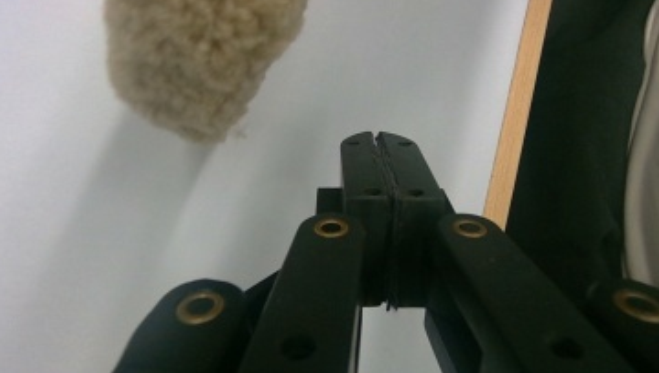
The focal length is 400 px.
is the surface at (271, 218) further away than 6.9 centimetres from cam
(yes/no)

Yes

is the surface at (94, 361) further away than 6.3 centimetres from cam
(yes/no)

Yes

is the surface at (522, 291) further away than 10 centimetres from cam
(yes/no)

No

